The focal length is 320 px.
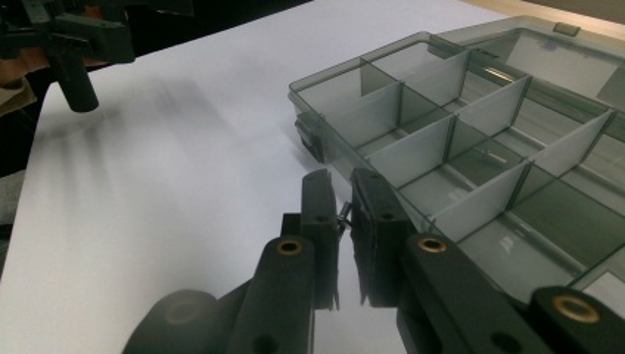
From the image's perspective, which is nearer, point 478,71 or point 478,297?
point 478,297

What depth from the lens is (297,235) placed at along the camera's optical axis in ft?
0.268

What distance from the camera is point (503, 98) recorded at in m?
0.202

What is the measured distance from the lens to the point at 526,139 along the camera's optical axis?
22.0 cm

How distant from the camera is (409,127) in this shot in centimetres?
23.2

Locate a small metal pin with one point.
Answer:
(344, 213)

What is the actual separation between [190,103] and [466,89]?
0.823ft

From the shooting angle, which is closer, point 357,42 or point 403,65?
point 403,65

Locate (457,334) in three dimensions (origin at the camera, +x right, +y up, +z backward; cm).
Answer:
(2.2, -2.4, -4.8)

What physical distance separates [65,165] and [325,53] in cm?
27.1

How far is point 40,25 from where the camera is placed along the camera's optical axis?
0.187 meters

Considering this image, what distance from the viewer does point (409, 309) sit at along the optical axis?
0.071m

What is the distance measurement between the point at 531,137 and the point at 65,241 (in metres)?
0.327

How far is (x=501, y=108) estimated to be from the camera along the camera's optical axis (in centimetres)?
20.9

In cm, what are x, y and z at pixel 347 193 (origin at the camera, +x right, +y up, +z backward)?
(2.3, -1.2, -20.8)

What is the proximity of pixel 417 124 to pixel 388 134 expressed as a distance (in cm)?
2.6

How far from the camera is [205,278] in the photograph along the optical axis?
0.181m

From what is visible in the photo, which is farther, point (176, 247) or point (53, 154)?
point (53, 154)
